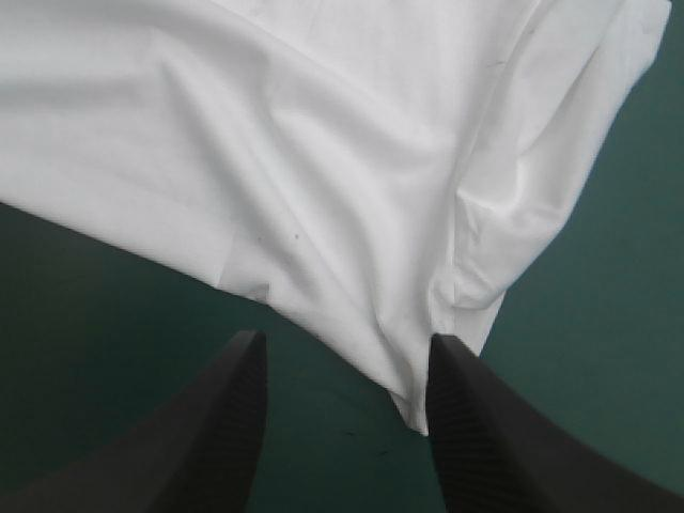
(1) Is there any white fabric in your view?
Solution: Yes, there is a piece of white fabric in view.
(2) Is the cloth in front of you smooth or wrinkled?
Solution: Wrinkled, with some folds
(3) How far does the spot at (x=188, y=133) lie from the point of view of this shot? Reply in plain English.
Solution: 0.301 m.
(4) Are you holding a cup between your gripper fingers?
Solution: No, there's no cup.
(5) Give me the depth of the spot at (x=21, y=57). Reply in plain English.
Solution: Depth: 0.318 m.
